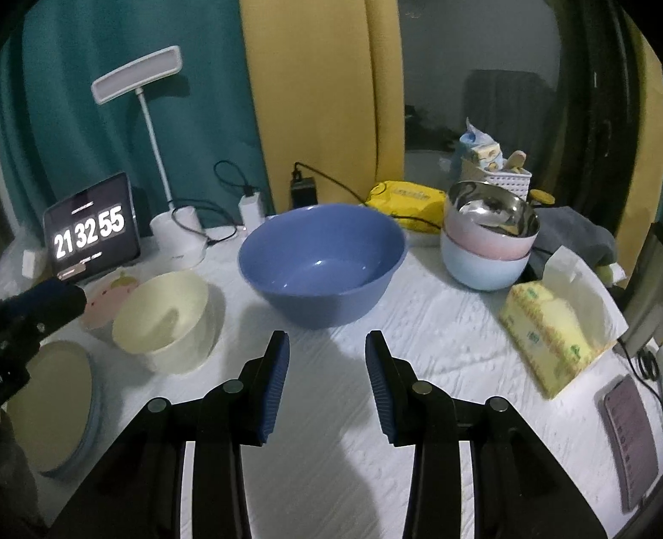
| distance to pixel (402, 256) minus distance to pixel (285, 453) | 2 inches |
| pixel (396, 320) depth (from camera) | 11 inches |
| pixel (183, 399) camera distance | 8 inches |
| estimated depth of pixel (295, 253) | 12 inches |
